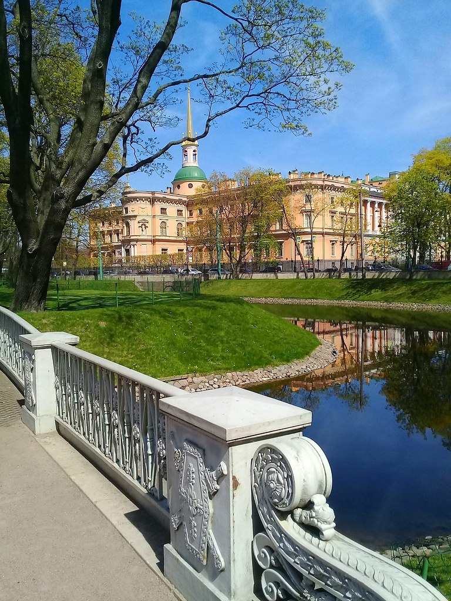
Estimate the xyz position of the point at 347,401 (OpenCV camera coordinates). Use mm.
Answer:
(3348, 2754, 13625)

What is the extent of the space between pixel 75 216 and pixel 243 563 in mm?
28667

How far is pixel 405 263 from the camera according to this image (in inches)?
2008

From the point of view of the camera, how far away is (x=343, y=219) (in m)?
63.4

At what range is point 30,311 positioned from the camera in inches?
595

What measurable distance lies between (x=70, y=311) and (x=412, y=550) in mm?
13252

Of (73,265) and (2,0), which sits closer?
(2,0)

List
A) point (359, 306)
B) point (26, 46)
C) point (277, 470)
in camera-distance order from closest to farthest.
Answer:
point (277, 470), point (26, 46), point (359, 306)

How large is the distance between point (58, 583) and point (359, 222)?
203 feet

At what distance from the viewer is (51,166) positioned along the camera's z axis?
13461 mm

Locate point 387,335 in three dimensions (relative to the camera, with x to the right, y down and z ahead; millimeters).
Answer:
(7929, 1713, 24422)

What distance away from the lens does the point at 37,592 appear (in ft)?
10.5

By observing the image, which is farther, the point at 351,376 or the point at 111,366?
the point at 351,376

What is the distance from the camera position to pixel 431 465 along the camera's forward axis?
29.1 feet

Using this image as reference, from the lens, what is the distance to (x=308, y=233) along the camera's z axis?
68.4 meters

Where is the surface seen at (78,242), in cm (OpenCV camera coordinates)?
(-1032, -410, 3497)

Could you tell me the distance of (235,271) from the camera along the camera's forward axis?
55094mm

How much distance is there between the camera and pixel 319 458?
7.68ft

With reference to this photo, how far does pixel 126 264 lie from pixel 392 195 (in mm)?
44482

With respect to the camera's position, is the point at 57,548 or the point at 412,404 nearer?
the point at 57,548

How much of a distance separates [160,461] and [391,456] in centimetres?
680

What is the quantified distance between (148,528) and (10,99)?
11.8 meters

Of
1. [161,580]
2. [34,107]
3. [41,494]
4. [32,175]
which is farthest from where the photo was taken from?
[34,107]
